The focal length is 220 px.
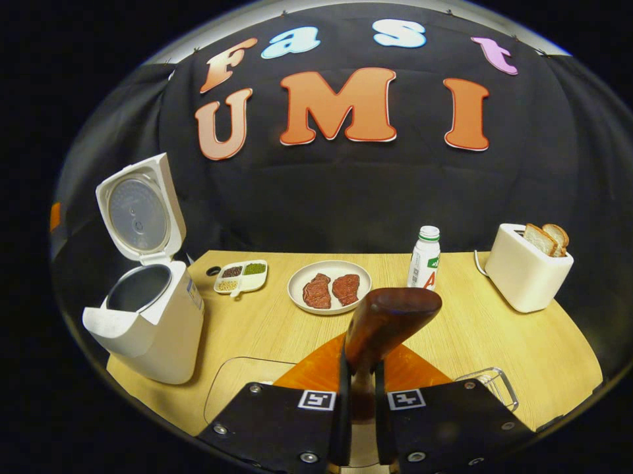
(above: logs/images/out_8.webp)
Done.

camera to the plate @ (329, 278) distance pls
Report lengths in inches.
21.5
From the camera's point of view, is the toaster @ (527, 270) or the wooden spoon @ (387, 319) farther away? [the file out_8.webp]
toaster
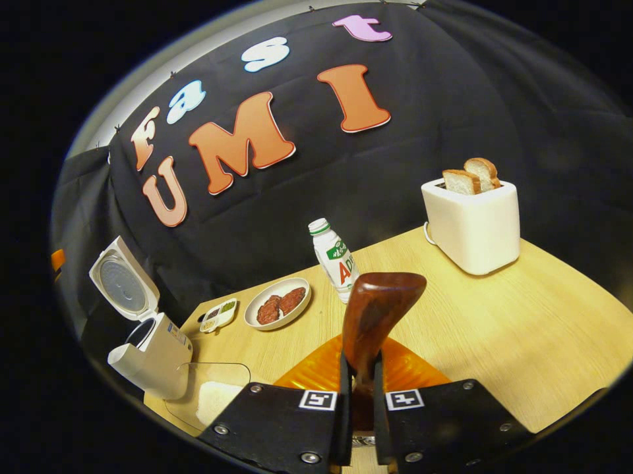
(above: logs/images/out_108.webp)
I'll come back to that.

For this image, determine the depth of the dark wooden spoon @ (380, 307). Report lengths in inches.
3.0
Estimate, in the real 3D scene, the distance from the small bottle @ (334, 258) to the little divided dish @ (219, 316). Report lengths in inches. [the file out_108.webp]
19.7
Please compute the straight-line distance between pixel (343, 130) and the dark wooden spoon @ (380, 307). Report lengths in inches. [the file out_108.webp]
24.9
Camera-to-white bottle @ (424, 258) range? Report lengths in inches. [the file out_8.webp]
13.7
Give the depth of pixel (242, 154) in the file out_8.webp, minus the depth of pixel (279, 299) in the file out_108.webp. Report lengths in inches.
5.4
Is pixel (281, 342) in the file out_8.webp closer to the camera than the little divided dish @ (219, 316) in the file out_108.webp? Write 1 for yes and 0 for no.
1
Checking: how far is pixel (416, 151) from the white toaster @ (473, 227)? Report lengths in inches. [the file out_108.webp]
17.1
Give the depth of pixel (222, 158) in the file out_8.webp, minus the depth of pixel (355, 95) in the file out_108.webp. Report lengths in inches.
7.7
